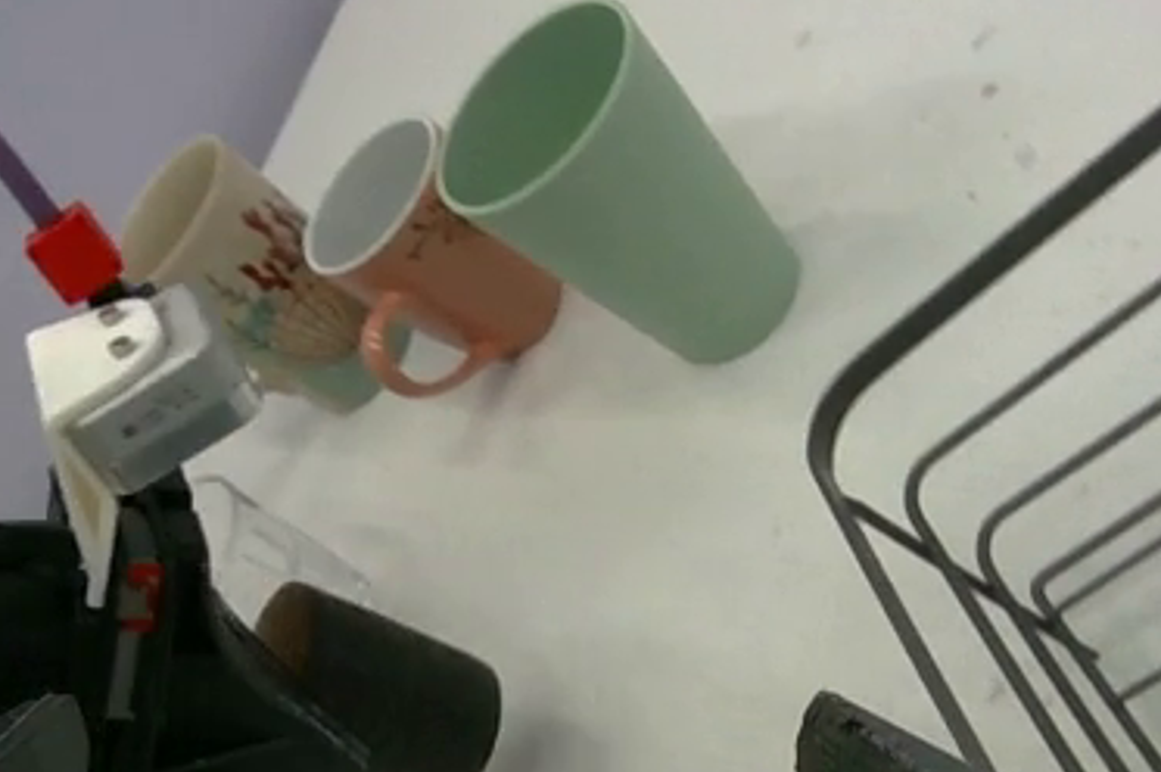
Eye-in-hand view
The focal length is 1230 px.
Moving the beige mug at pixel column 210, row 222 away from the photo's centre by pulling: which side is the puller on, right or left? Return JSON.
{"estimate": "left"}
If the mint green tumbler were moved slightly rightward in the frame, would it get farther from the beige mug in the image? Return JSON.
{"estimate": "yes"}
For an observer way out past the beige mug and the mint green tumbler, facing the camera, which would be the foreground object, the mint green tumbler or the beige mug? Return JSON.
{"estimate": "the beige mug"}
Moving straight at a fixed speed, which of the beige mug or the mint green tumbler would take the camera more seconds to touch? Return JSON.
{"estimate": "the beige mug"}
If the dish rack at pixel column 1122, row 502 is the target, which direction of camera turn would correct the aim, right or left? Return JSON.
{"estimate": "right"}
